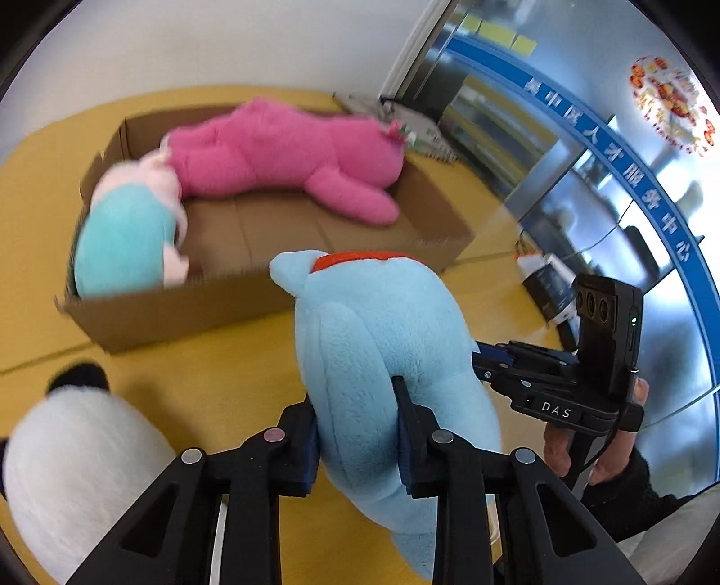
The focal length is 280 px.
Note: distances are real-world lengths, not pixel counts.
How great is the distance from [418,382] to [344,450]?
4.8cm

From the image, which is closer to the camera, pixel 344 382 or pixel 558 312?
pixel 344 382

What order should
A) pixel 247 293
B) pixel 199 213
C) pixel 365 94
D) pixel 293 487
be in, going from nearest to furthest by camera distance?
pixel 293 487
pixel 247 293
pixel 199 213
pixel 365 94

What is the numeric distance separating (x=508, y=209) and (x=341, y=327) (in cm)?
85.7

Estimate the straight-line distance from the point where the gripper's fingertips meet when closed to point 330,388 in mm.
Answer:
42

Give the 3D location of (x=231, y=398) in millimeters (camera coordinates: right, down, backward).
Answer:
(-104, 74, -205)

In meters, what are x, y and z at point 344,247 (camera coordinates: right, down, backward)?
(-0.016, -0.078, -0.339)

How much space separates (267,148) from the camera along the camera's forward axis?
269 millimetres

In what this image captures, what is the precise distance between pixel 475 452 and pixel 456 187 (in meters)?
0.693

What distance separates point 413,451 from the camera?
73 mm

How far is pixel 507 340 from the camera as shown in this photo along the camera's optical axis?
37.9cm

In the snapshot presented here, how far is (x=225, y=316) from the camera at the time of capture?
0.222 m

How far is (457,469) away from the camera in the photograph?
6.1cm

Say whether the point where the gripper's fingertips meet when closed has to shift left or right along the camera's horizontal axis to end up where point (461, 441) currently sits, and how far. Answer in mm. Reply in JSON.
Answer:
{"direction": "right", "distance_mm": 32}

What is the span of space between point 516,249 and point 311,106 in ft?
2.152

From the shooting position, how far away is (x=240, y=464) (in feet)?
0.201

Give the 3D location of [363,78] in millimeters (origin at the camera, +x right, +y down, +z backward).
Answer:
(24, -823, -728)

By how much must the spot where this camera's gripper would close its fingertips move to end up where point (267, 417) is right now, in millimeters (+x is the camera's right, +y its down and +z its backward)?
(-74, 55, -78)

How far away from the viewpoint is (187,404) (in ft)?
0.611

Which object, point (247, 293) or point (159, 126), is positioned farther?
point (159, 126)

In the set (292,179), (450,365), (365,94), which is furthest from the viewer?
(365,94)

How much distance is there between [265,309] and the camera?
9.75 inches

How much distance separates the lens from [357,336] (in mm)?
97

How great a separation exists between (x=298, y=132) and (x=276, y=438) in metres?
0.328

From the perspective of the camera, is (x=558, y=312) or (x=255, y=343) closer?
(x=255, y=343)

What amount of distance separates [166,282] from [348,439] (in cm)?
15.4

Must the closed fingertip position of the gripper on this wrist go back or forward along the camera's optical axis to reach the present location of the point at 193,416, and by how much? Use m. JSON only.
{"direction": "forward", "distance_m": 0.053}
